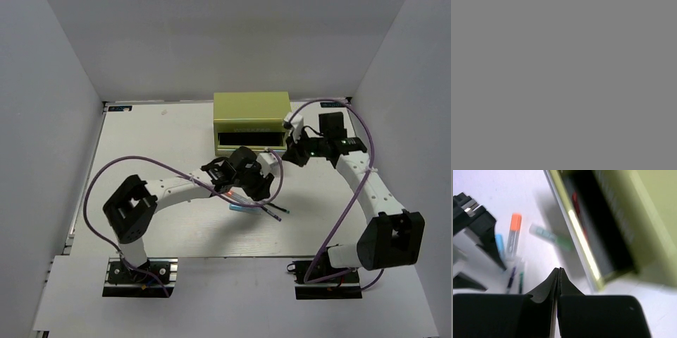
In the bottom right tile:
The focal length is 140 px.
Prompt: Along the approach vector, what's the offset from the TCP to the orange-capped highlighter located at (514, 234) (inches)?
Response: 7.0

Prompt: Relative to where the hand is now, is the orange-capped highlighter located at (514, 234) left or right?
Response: left

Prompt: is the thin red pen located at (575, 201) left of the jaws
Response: No.

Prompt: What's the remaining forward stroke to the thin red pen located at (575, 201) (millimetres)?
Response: 182

